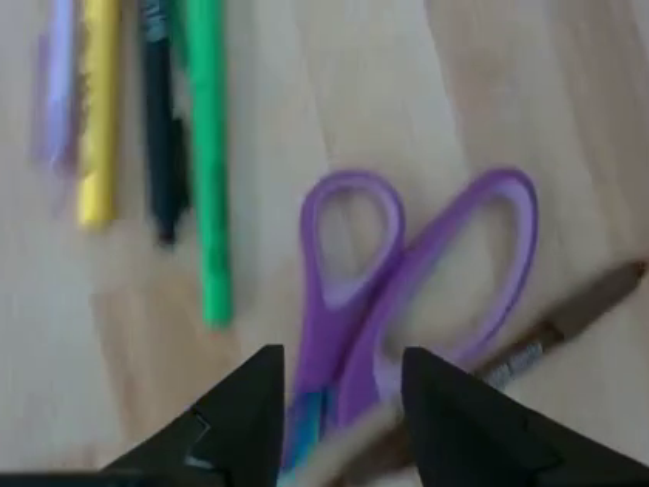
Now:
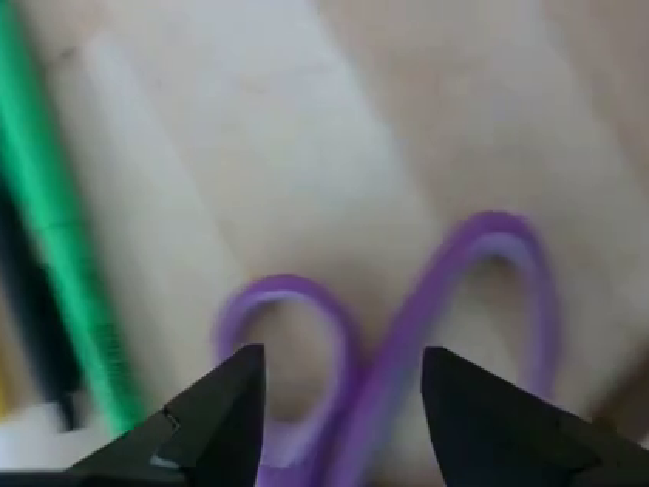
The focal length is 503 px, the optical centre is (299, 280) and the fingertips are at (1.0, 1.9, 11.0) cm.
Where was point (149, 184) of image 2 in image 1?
[275, 80]
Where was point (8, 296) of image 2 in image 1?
[145, 125]
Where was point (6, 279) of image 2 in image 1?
[149, 111]
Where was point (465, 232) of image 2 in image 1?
[486, 179]
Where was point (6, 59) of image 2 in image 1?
out of view
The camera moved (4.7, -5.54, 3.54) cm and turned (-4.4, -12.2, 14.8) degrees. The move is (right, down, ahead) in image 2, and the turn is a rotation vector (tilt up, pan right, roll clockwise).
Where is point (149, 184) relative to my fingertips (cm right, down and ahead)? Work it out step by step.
In image 1: (275, 80)
Lens distortion: small
Without the rotation = (275, 80) rotated by (4.4, 12.2, -14.8) degrees = (325, 33)
Disparity in x = 325 − 149 = 176 px
Pixels from centre = 325 − 299 = 26 px
Depth = (focal length × move right − pixels from centre × move ahead) / disparity = (503 × 4.7 − 26 × 3.54) / 176 = (2364.1 − 92.04) / 176 = 2272.06 / 176 = 12.9 cm
Right of the camera = (x − centre x) × depth / focal length = (149 − 299) × 12.9 / 503 = -3.8 cm
Down from the camera = (y − centre y) × depth / focal length = (184 − 280) × 12.9 / 503 = -2.5 cm
Offset = (right, down, depth) − fingertips = (-3.8, -2.5, 12.9) − (1.0, 1.9, 11.0) = (-4.8, -4.4, 1.9) cm
Would closing now pinch that exact spot? no
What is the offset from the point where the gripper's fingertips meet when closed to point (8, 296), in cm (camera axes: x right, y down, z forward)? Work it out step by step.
In image 1: (145, 125)
Lens distortion: small
Without the rotation = (145, 125) rotated by (4.4, 12.2, -14.8) degrees = (215, 121)
Disparity in x = 215 − 8 = 207 px
Pixels from centre = 215 − 299 = -84 px
Depth = (focal length × move right − pixels from centre × move ahead) / disparity = (503 × 4.7 − (-84) × 3.54) / 207 = (2364.1 − (-297.36)) / 207 = 2661.46 / 207 = 12.9 cm
Right of the camera = (x − centre x) × depth / focal length = (8 − 299) × 12.9 / 503 = -7.5 cm
Down from the camera = (y − centre y) × depth / focal length = (296 − 280) × 12.9 / 503 = 0.4 cm
Offset = (right, down, depth) − fingertips = (-7.5, 0.4, 12.9) − (1.0, 1.9, 11.0) = (-8.5, -1.5, 1.9) cm
Would closing now pinch that exact spot? no
